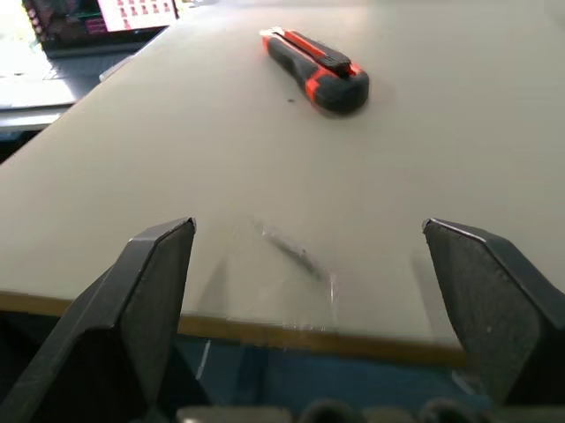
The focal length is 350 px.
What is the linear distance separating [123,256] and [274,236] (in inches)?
2.98

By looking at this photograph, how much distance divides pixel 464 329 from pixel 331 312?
0.144 feet

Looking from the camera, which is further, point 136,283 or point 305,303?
point 305,303

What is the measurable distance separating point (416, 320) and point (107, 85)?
0.996 feet

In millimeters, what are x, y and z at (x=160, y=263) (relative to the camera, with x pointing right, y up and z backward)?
(-26, -11, -76)

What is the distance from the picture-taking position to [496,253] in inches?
2.88

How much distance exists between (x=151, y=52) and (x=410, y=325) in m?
0.377

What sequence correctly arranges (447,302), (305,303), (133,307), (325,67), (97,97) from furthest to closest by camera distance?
1. (97,97)
2. (325,67)
3. (305,303)
4. (447,302)
5. (133,307)

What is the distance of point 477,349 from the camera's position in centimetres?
7.5

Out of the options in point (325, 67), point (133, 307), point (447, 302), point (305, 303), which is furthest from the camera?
point (325, 67)

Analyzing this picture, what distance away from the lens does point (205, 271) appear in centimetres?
13.3

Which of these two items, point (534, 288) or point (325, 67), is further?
point (325, 67)

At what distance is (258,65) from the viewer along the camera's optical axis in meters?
0.296

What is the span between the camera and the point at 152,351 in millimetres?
70

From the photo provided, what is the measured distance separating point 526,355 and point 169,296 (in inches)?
2.86

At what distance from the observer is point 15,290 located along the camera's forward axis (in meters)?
0.136

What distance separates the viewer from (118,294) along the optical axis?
6.3cm

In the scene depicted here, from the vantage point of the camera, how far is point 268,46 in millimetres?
288

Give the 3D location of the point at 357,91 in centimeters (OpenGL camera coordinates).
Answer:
(4.6, 7.3, -21.1)

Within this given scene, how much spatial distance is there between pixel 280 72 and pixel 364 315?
0.726 ft

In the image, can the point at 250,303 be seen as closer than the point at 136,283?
No

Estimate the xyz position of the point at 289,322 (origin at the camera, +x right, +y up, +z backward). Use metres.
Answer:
(0.002, -0.037, -0.115)

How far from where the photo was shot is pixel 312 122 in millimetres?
213
